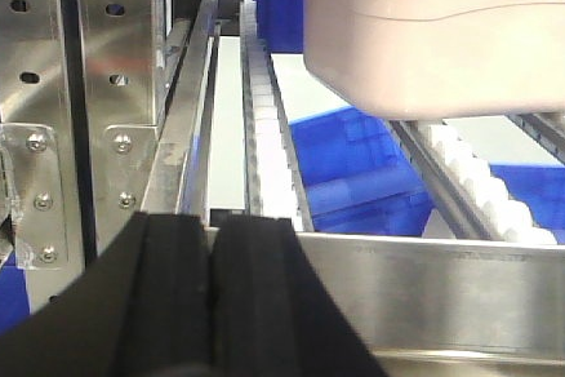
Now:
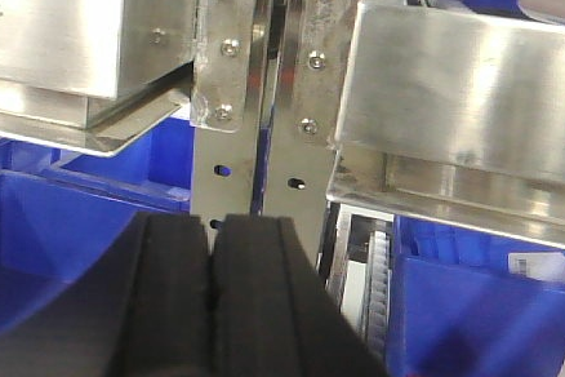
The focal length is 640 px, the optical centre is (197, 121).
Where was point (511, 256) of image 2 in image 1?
hidden
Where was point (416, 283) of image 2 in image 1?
hidden
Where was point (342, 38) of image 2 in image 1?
[144, 180]
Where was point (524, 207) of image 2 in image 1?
hidden
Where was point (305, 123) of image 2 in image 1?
hidden
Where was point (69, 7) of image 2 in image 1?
out of view
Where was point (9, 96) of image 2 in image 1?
out of view
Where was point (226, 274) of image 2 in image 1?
on the gripper
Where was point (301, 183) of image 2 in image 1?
hidden
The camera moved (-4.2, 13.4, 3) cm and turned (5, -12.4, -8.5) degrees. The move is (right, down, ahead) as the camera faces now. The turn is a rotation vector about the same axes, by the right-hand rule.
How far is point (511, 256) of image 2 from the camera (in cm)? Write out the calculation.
Match in image 1: hidden, so can't triangulate
Depth ≈ 88.3 cm
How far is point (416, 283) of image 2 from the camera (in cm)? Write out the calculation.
Match in image 1: hidden, so can't triangulate
Depth ≈ 88.5 cm
